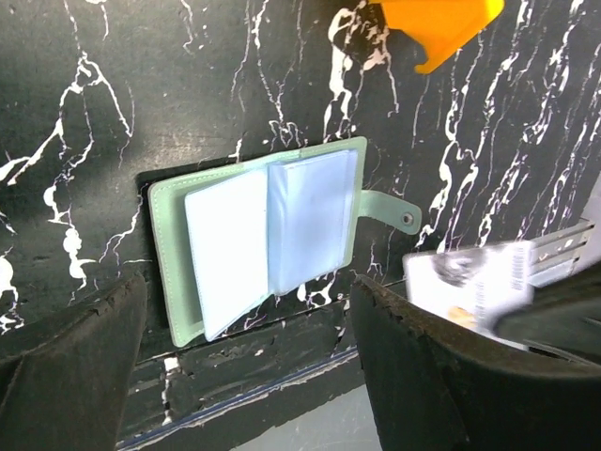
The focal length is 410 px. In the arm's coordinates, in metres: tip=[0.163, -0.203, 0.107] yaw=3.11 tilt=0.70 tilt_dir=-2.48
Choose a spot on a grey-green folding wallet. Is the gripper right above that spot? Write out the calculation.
Grey-green folding wallet: pixel (255, 218)
Where the gripper would land: (162, 206)
Offset right in the picture ≈ 0.060 m
Offset up in the picture ≈ -0.022 m
Picture right, in the arm's axes = (cos(yaw), sin(yaw)) = (cos(3.11), sin(3.11)) = (-1.000, 0.032)
Picture up, in the arm's axes = (-sin(yaw), cos(yaw)) = (-0.032, -1.000)
Move = offset right × picture right + offset up × picture up = 0.060 × (-1.000, 0.032) + (-0.022) × (-0.032, -1.000) = (-0.059, 0.024) m
New position = tip + move = (0.163, -0.203) + (-0.059, 0.024) = (0.104, -0.179) m
Length of the move = √((-0.059)² + 0.024²) = 0.064 m
Lined up (within 0.02 m)? 0.064 ≥ 0.02, so no
